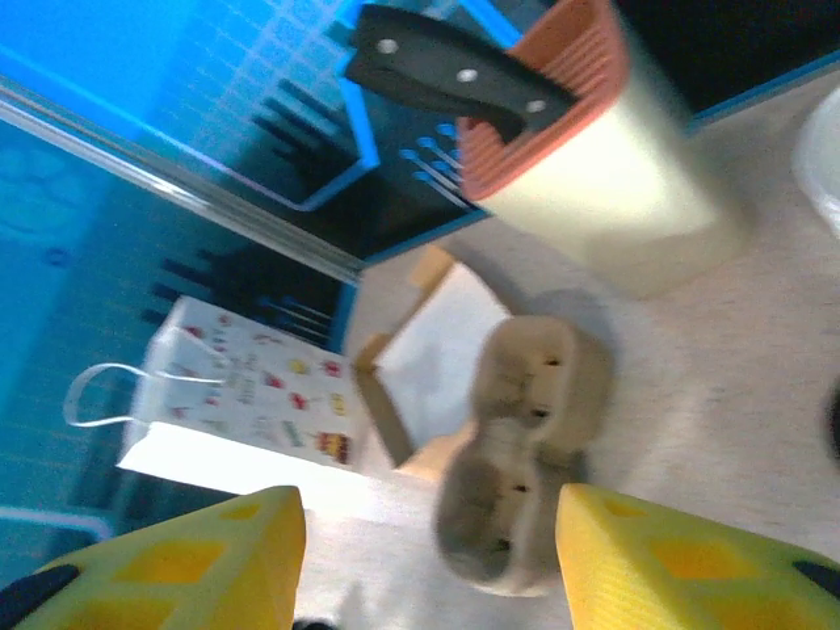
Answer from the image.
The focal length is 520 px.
Counting only the direction the gripper points, the pulp carrier near x=525, y=460 is ahead of the jaw tips by 9.1 inches.
Compared with the fingertips, the pulp carrier near x=525, y=460 sits off to the side by 3.0 inches to the right.
